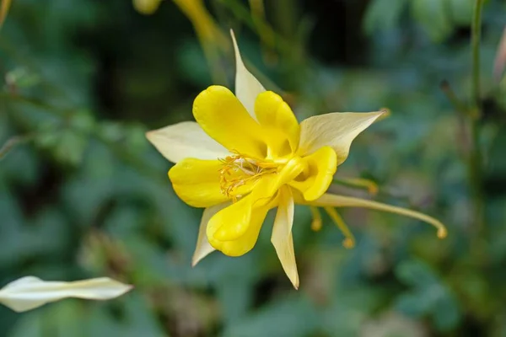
(1) Compute the norm of the vector from the surface at 421,13 to the surface at 325,138. I need it in cm. Round it. Leave out the unit.
Solution: 8
(2) Compute the norm of the vector from the surface at 410,134 to the cluster of stamen located at 242,173. I need it in cm. Round it. Leave out the unit.
Solution: 10
(3) Compute the norm of the vector from the columbine flower located at 261,166 to the surface at 223,224. I need it in cm. Round it. Leave out the unit.
Solution: 2
